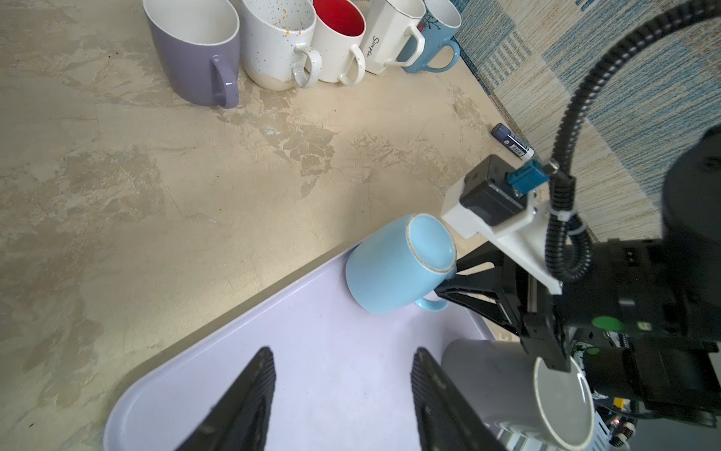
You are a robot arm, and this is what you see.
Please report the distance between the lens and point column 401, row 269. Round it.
about 24 cm
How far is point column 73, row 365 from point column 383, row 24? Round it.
about 50 cm
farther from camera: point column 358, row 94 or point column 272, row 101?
point column 358, row 94
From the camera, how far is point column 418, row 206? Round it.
about 40 cm
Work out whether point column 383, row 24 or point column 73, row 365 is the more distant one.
point column 383, row 24
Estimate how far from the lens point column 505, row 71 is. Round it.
about 61 cm
